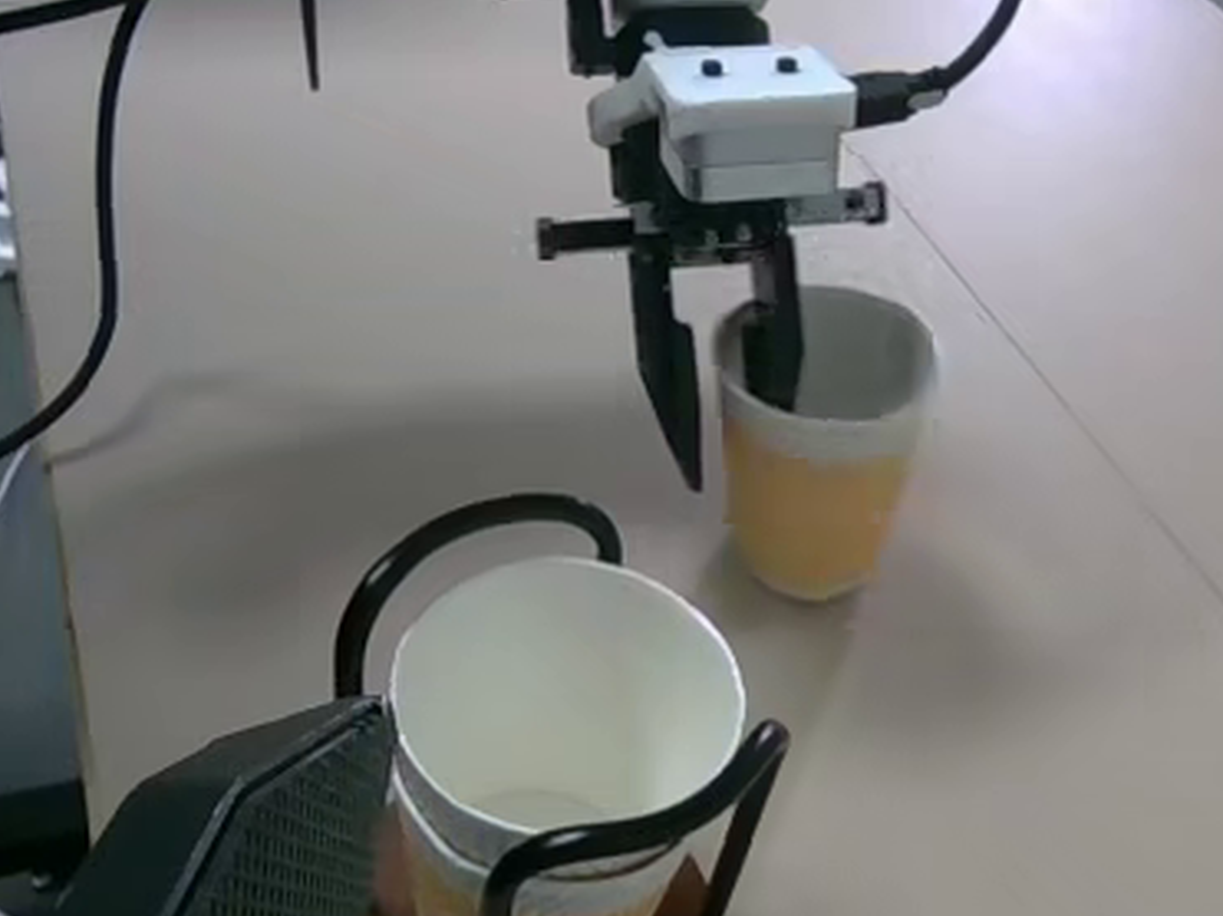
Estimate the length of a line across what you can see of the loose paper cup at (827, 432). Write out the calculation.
Actual size ~ 10.3 cm
Edges: (827, 288), (827, 598)
Apparent size = 598 - 288 = 310 px
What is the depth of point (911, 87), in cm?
38.8
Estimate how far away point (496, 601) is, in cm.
28.5
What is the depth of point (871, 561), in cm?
44.8
